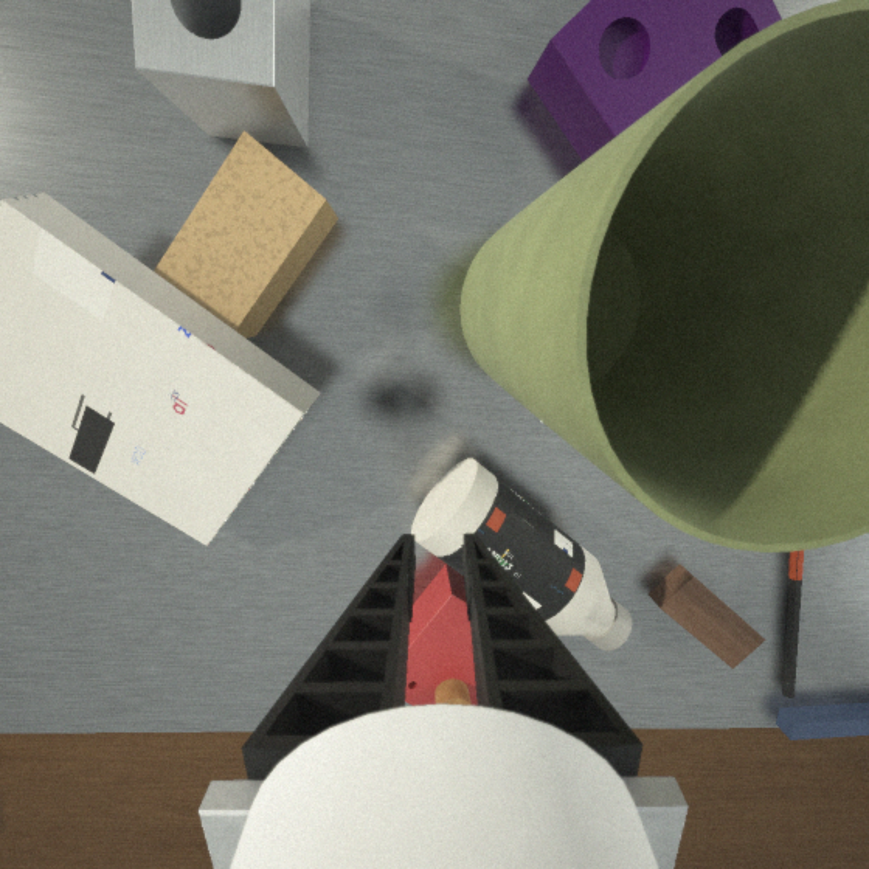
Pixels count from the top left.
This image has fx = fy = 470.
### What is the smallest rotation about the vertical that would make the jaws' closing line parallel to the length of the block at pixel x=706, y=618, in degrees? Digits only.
42

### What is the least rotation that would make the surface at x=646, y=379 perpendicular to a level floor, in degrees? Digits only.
1

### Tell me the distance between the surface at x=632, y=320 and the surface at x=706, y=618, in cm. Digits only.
21

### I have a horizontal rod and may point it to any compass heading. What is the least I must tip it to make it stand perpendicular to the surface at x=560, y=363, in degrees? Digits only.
0

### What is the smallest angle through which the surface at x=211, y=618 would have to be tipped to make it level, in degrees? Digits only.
0

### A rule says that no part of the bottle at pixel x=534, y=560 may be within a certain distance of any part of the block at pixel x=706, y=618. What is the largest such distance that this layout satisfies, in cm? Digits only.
3

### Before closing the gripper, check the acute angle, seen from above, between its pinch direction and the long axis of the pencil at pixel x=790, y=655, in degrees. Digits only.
82

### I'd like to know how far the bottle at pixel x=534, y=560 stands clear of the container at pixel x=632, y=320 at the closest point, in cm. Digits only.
4

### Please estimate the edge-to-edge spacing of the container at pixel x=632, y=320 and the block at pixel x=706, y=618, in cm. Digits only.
15

